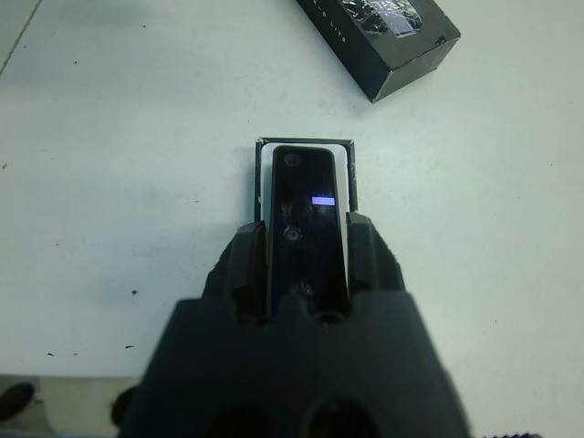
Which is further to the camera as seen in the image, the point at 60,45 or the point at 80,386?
the point at 60,45

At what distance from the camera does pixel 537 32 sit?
18.9 centimetres

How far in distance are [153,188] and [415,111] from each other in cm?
16.1

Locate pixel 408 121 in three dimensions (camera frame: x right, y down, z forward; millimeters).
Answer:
(66, -69, 166)

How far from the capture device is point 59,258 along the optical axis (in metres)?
0.135

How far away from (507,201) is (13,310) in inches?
10.87

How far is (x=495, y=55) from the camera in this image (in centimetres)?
18.1

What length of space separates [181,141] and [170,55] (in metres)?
0.056

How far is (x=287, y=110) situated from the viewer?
0.160 meters

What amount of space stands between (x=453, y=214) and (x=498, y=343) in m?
0.075

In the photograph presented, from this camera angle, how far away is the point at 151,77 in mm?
156

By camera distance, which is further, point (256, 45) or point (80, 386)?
point (256, 45)

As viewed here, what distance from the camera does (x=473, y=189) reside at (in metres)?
0.163

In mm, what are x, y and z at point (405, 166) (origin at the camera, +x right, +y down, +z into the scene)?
(62, -40, 161)

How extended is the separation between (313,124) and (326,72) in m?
0.036

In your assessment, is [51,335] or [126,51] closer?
[51,335]

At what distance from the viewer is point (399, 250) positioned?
5.99 inches

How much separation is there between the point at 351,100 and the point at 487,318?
0.149 metres

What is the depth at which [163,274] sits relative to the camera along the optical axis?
0.139 metres

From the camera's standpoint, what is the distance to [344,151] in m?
0.133

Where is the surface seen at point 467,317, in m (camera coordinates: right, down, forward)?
(0.092, 0.046, 0.149)
